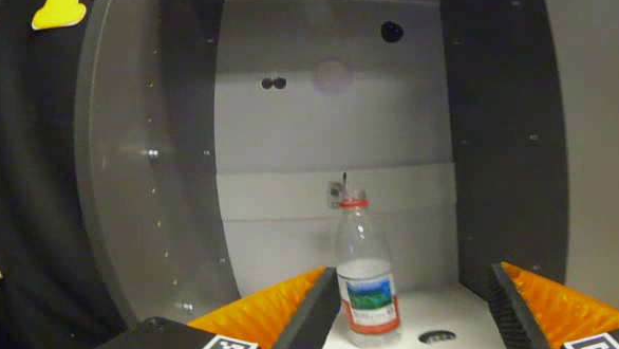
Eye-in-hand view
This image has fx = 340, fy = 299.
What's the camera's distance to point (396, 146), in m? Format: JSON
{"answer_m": 0.462}
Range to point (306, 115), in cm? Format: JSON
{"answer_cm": 46.3}
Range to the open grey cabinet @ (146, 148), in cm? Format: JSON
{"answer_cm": 26.6}
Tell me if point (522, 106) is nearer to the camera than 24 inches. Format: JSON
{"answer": true}
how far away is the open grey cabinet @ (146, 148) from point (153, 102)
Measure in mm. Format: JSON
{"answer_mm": 48}
